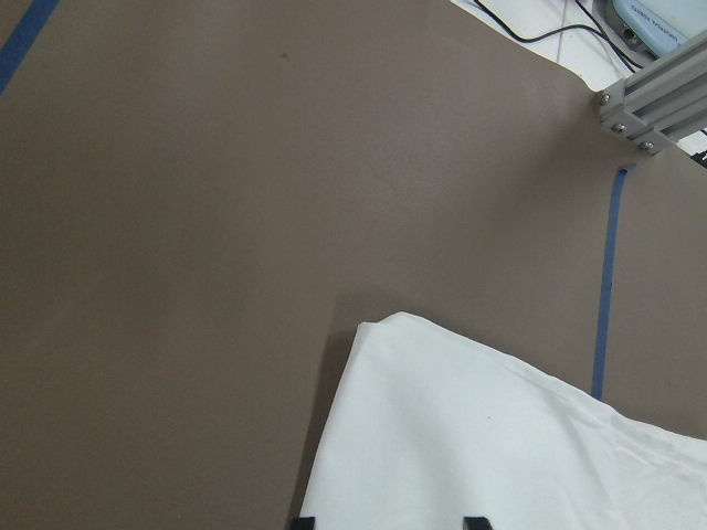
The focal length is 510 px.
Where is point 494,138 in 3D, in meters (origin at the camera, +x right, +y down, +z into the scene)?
(0.101, -0.093, 0.369)

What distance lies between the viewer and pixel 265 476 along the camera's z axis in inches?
9.88

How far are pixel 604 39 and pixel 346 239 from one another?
0.520 m

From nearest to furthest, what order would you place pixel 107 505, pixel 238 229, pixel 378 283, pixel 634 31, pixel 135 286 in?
pixel 107 505, pixel 135 286, pixel 238 229, pixel 378 283, pixel 634 31

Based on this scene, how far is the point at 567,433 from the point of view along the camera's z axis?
33.5cm

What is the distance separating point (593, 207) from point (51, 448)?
382mm

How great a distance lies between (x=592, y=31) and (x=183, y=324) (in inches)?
23.94

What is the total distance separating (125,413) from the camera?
23.2 cm

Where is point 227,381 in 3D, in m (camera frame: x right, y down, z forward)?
(-0.063, 0.056, 0.254)

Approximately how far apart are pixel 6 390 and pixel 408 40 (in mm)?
313

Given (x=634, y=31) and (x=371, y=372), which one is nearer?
(x=371, y=372)

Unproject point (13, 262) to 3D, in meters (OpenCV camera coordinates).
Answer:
(-0.151, -0.003, 0.228)

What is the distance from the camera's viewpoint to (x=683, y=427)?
0.383 meters

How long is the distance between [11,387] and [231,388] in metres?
0.093

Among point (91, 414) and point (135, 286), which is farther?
point (135, 286)

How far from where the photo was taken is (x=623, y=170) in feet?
1.384

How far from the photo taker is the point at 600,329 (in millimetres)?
369

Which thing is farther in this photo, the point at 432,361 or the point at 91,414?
the point at 432,361

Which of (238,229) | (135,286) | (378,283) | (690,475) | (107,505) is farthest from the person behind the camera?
(690,475)

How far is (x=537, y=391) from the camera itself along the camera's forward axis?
332 millimetres

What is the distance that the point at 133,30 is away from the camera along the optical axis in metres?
0.276

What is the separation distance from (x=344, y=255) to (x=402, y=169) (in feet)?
0.244

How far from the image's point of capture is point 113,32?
0.890ft
